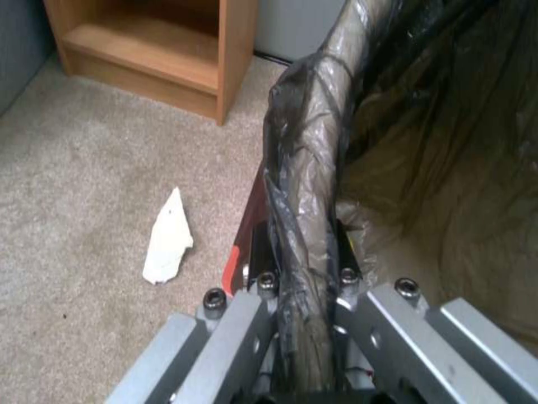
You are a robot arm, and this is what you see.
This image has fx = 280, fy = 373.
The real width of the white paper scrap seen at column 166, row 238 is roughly 69mm.
